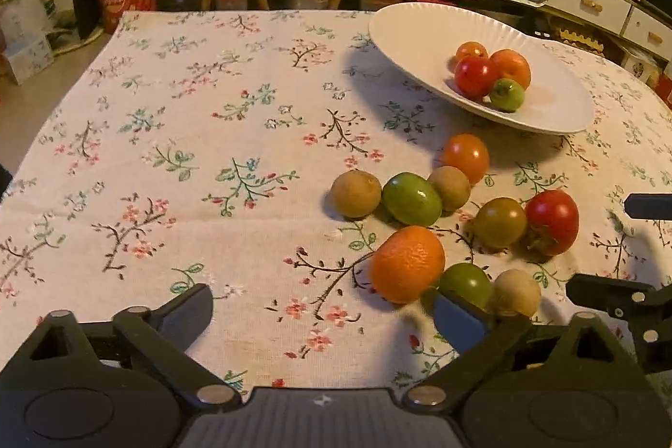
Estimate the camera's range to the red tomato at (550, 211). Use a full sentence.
As far as I can tell, the red tomato at (550, 211) is 17.0 cm from the camera.
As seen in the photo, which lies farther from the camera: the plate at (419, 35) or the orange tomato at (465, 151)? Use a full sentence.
Of the plate at (419, 35) and the orange tomato at (465, 151), the more remote from the camera is the plate.
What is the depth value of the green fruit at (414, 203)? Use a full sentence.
The camera depth at the green fruit at (414, 203) is 18.6 cm.
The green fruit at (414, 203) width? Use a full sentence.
Measured across, the green fruit at (414, 203) comes to 3.4 cm.
